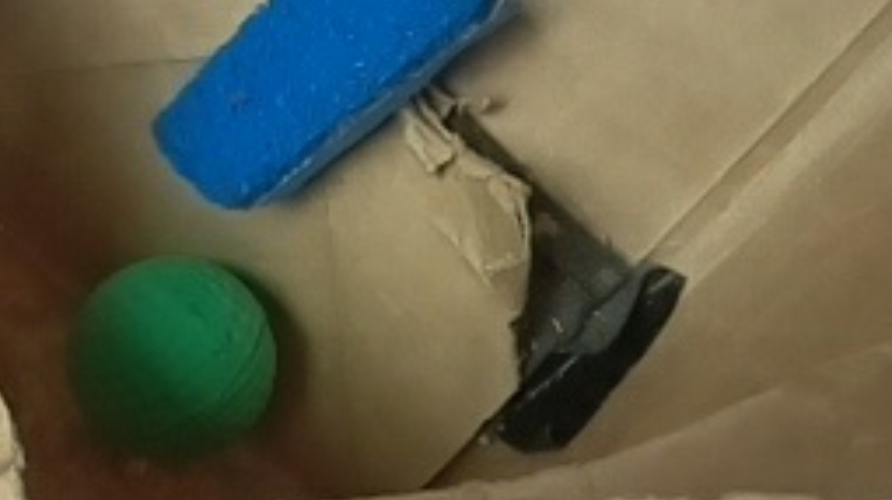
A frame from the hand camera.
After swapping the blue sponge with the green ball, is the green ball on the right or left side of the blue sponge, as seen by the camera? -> right
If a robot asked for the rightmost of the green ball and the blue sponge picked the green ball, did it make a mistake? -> yes
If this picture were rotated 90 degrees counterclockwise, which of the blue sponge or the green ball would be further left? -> the blue sponge
